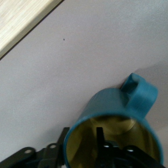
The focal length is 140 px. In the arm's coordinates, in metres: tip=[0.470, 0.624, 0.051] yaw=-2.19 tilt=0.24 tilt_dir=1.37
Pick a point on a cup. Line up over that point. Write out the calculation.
Cup: at (114, 131)
Going straight down, the gripper lands at: (83, 133)
Error right in the image ≈ 0.036 m
Error up in the image ≈ -0.013 m
Image right, in the arm's axes = (cos(yaw), sin(yaw)) = (cos(-2.19), sin(-2.19)) = (-0.580, -0.814)
Image up, in the arm's axes = (-sin(yaw), cos(yaw)) = (0.814, -0.580)
Move = error right × image right + error up × image up = 0.036 × (-0.580, -0.814) + (-0.013) × (0.814, -0.580) = (-0.031, -0.022) m
Goal = tip + move = (0.470, 0.624) + (-0.031, -0.022) = (0.439, 0.602) m
Distance to move = √((-0.031)² + (-0.022)²) = 0.038 m
Lined up before the move (within 0.02 m)? 0.038 ≥ 0.02, so no
